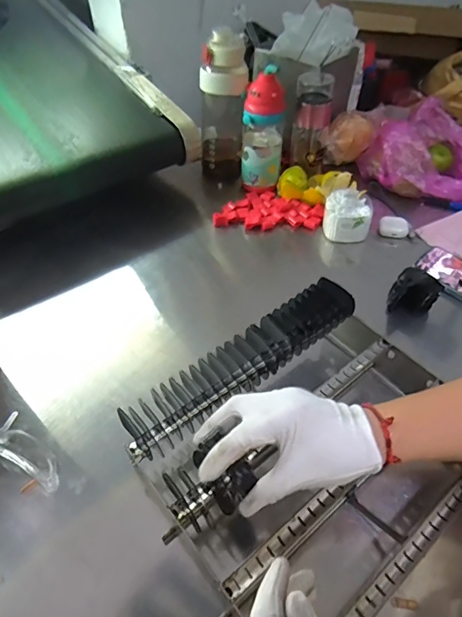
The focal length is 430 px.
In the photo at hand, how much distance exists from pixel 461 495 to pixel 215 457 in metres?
0.233

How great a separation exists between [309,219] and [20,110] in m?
0.527

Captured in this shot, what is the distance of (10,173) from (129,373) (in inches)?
14.12

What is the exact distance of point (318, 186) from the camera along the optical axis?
2.537ft

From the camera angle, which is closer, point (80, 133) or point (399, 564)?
point (399, 564)

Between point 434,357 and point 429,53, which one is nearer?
point 429,53

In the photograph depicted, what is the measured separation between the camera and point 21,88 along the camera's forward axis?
75.3 centimetres

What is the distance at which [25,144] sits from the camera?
0.669 meters

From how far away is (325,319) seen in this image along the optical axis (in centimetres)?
47.9

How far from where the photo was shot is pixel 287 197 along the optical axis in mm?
786

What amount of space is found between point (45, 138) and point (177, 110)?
238 millimetres

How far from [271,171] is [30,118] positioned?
432mm

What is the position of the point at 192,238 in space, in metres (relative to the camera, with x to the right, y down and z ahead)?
(-0.092, -0.164, 1.008)

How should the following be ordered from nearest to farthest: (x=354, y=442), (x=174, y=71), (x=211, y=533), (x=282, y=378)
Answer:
1. (x=354, y=442)
2. (x=211, y=533)
3. (x=282, y=378)
4. (x=174, y=71)

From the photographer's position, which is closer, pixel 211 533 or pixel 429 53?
pixel 211 533

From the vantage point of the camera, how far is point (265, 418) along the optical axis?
0.345 metres

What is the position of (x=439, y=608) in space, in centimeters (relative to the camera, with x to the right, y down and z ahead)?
(19.5, 28.0, 39.9)

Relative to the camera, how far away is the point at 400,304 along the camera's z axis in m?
0.611

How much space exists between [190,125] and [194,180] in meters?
0.138

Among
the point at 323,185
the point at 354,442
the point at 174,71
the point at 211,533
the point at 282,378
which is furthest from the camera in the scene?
the point at 174,71

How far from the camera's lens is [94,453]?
1.600ft

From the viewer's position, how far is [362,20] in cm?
102.0

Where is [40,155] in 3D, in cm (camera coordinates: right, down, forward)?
(-29.5, -23.7, 66.2)
